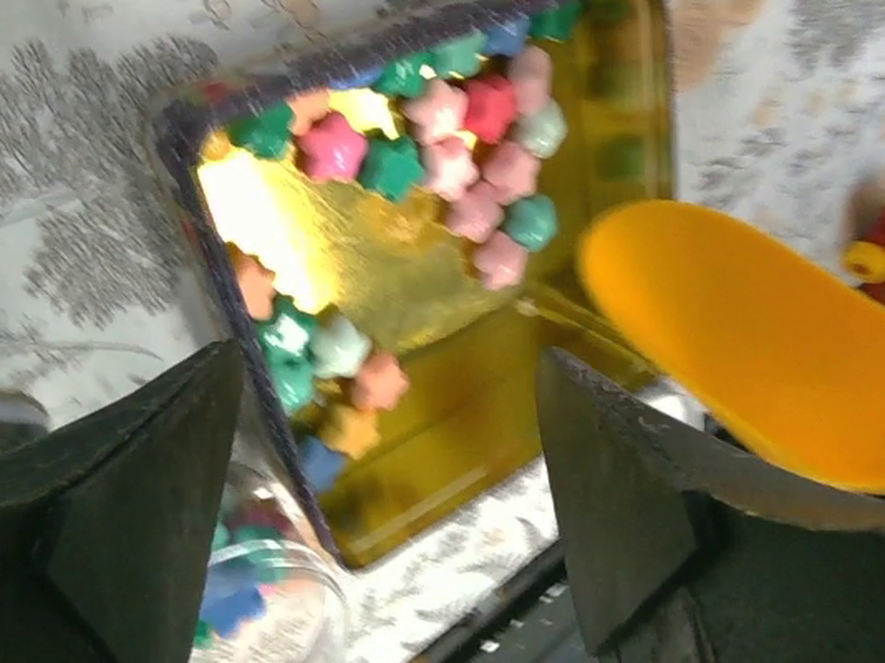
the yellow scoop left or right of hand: right
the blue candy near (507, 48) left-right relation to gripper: right
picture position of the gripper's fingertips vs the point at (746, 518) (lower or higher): higher
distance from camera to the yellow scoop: 21.7cm
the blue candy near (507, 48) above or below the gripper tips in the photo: above
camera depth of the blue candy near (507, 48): 25.5cm
